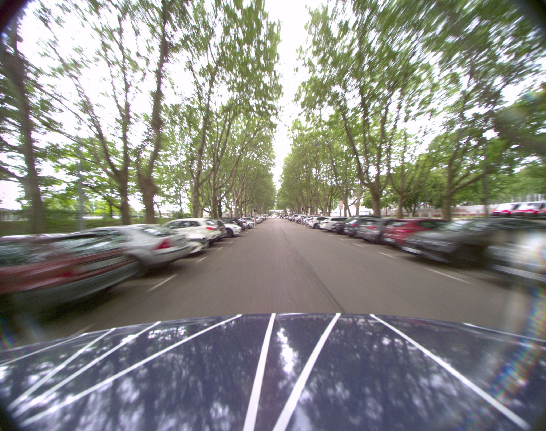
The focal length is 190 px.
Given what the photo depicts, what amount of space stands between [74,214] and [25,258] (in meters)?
17.4

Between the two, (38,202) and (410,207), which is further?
(410,207)

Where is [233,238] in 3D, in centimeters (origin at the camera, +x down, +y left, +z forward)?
(166, 320, 1521)

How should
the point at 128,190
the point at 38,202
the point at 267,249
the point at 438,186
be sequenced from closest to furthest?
the point at 267,249, the point at 38,202, the point at 128,190, the point at 438,186

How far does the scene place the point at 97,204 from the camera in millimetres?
31883

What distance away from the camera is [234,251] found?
31.0ft

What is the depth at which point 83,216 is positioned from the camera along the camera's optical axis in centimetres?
1473

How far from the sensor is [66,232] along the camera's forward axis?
16.8m

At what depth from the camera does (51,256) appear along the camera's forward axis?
3114 millimetres

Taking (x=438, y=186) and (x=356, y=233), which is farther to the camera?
(x=438, y=186)

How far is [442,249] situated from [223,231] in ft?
36.8

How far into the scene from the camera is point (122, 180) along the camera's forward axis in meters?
18.7

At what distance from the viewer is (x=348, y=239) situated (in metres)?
13.0

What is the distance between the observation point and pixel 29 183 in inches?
459

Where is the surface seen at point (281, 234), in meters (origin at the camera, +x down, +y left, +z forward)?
(1.49, -0.61, 16.93)

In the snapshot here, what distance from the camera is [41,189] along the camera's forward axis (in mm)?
12082

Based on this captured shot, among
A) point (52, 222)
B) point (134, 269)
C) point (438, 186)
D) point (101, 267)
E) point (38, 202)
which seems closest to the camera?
point (101, 267)

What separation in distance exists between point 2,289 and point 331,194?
204 feet

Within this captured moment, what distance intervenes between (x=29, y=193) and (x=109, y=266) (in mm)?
14502

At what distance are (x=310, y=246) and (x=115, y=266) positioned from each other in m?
8.39

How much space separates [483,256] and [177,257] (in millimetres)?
8456

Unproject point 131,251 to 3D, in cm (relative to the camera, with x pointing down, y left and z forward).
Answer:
(89, 372, 502)

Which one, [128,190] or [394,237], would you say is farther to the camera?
[128,190]
